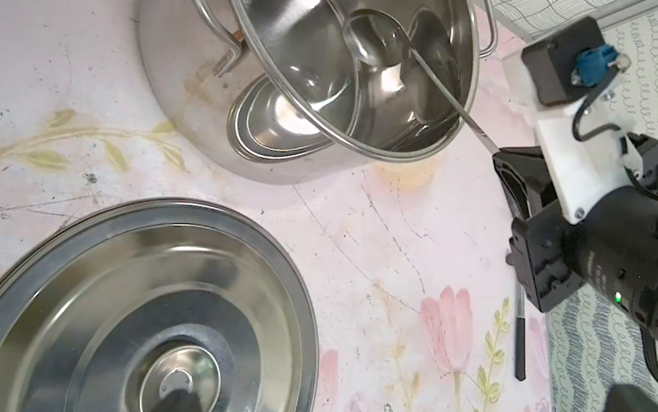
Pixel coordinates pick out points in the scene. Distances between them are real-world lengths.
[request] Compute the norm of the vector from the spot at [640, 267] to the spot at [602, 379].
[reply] 25.6 inches.
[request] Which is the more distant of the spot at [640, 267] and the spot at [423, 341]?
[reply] The spot at [423, 341].
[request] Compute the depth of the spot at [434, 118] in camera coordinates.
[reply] 16.1 inches.
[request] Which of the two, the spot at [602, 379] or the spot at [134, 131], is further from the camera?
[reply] The spot at [602, 379].
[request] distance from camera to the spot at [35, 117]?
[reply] 14.1 inches.
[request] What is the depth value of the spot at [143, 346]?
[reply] 14.5 inches.
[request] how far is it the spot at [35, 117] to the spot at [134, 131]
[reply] 2.5 inches.
